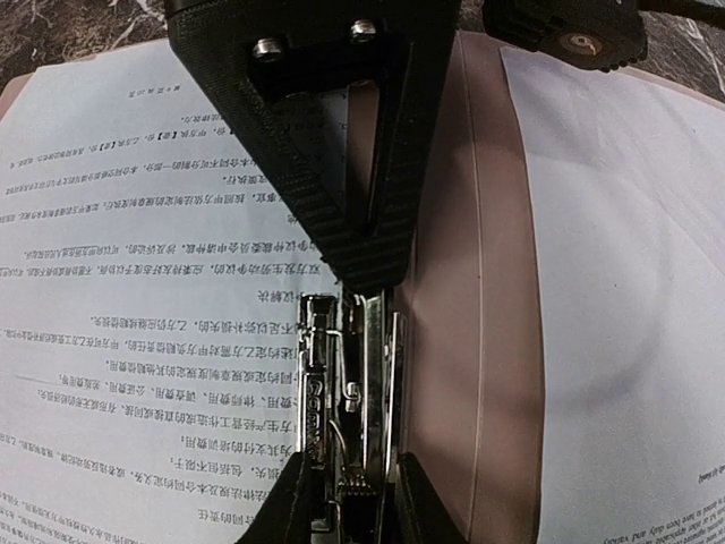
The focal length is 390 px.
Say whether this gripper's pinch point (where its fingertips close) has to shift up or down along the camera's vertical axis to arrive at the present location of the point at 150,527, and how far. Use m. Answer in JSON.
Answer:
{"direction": "down", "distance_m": 0.028}

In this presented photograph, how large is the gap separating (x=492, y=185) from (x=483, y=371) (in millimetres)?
60

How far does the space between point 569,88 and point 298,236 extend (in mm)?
127

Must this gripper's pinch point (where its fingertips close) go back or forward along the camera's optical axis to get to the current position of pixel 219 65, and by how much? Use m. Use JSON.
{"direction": "back", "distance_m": 0.020}

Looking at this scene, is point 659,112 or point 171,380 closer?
point 171,380

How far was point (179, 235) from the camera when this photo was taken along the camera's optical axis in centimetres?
11.8

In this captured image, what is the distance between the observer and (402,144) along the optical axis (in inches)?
3.46

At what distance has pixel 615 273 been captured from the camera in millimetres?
111

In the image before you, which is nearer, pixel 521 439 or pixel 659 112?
pixel 521 439

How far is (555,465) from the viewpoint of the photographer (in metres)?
0.096

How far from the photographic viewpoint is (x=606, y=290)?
4.33 inches

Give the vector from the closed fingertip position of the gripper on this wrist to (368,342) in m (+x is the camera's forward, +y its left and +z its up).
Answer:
(0.013, -0.004, 0.033)

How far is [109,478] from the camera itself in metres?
0.096

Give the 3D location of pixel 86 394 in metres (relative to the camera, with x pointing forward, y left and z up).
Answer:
(0.104, 0.088, -0.041)

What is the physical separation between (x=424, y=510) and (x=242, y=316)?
7.3 centimetres

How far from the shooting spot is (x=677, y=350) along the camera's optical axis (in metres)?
0.103

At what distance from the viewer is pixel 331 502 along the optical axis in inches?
3.76

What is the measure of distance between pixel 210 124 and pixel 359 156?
5.8cm

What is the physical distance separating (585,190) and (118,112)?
0.613 ft

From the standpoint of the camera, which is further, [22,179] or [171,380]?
[22,179]

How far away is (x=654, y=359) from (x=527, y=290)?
0.056 meters

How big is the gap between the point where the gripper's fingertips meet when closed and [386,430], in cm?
1.5

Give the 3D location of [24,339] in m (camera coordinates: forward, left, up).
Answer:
(0.108, 0.124, -0.025)

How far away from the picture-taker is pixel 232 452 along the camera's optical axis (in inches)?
3.93

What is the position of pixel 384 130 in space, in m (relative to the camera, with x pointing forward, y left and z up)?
(0.088, -0.008, 0.034)
